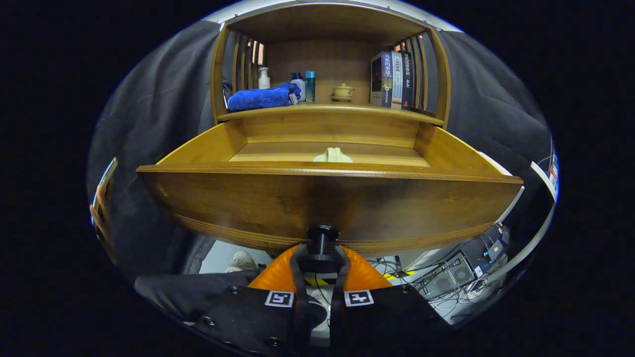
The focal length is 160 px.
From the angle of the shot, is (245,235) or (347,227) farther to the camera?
(245,235)

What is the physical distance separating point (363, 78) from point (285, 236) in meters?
0.720

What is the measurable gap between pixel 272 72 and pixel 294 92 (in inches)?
11.85

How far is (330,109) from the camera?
305 millimetres

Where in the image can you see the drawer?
[327, 203]

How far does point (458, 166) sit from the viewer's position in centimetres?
23.0

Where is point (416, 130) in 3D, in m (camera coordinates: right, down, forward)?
(0.274, -0.181, 0.387)

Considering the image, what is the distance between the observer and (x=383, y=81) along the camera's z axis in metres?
0.386

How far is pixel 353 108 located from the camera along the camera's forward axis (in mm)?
298

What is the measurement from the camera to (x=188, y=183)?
0.129 meters

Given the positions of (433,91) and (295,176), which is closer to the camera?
(295,176)

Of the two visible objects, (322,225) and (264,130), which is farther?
(264,130)

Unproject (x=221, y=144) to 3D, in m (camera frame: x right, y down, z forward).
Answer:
(-0.249, -0.115, 0.334)

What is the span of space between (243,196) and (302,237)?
7.4cm

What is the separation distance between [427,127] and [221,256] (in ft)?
3.383

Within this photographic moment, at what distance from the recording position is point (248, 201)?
13.3 cm

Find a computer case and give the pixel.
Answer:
(454, 275)

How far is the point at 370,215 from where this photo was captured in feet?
0.431

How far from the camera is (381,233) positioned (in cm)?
14.6
